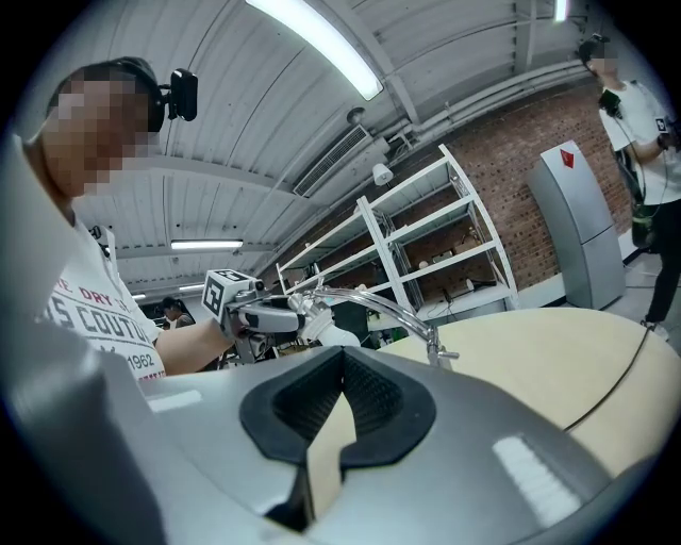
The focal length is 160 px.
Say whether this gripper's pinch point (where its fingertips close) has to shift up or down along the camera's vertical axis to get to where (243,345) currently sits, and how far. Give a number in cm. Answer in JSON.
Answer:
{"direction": "down", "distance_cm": 6.9}

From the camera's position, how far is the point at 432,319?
4.777ft

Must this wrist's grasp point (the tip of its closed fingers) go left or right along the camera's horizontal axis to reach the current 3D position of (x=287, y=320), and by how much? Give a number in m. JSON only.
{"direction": "left", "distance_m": 0.064}

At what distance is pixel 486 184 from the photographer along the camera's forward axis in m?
1.368

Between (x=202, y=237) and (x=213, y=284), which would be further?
(x=202, y=237)

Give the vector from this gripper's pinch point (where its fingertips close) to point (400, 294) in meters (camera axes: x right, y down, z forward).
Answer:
(0.550, 0.200, 1.419)

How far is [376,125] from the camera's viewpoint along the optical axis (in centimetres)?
157.7

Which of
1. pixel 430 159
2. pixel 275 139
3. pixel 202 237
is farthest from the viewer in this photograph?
pixel 202 237

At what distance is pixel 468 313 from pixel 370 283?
138.9cm

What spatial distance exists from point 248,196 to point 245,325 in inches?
98.10

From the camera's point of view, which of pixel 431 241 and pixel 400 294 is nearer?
pixel 400 294

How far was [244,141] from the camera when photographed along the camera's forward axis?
4.086 feet

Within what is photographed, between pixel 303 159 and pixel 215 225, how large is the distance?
1.852 metres

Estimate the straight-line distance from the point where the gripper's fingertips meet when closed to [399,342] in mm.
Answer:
771

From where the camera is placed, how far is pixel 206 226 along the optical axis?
215.9 cm

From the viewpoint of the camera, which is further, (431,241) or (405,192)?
(431,241)

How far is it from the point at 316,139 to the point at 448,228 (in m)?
1.751

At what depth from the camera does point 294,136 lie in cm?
144.8

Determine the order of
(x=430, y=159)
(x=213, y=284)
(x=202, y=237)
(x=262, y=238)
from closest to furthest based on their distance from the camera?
(x=213, y=284) → (x=430, y=159) → (x=202, y=237) → (x=262, y=238)

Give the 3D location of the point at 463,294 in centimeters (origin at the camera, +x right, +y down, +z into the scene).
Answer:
(115.9, 25.3, 136.6)

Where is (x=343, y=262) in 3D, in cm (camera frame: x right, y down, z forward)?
(-2.6, -7.3, 188.0)

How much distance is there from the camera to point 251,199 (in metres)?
2.120

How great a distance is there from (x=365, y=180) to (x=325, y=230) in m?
1.132

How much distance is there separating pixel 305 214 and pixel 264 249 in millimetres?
1407

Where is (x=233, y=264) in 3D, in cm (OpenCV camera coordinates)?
(-320.4, -11.8, 406.9)

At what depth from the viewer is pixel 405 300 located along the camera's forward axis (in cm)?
150.4

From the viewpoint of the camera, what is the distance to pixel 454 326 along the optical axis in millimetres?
644
